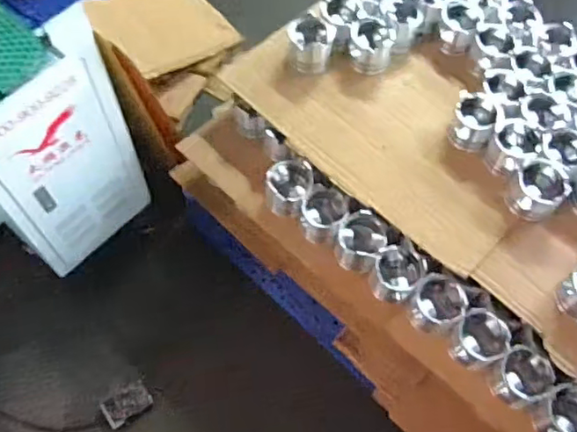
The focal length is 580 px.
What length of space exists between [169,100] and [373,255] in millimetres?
910

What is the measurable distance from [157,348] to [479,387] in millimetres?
926

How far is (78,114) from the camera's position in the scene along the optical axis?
111.3cm

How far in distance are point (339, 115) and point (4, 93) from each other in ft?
2.085

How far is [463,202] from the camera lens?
1.140 m

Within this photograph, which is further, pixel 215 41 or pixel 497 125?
pixel 215 41

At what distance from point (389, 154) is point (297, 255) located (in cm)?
29.0

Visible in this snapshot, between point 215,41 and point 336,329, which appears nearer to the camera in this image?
point 336,329

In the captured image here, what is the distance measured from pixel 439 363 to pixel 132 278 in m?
0.886

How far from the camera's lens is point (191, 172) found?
1325mm

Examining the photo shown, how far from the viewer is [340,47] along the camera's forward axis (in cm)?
130.5

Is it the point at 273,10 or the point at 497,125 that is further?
the point at 273,10

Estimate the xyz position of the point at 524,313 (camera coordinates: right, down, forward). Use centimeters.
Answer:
(42.7, 17.7, 104.4)

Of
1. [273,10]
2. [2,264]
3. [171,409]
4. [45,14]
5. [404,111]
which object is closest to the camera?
[45,14]

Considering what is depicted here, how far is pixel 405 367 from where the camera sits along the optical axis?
115.7cm

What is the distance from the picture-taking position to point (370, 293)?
3.795ft

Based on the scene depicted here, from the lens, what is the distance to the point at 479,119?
116.7cm

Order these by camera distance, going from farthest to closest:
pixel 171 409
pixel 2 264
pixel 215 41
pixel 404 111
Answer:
1. pixel 215 41
2. pixel 2 264
3. pixel 171 409
4. pixel 404 111

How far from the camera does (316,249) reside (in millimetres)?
1217

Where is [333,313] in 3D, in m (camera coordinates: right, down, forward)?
(0.098, 0.209, 1.248)

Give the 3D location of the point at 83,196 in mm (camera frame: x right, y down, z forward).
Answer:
(-454, -44, 1289)

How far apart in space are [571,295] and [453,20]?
659mm

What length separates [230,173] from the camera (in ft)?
4.208
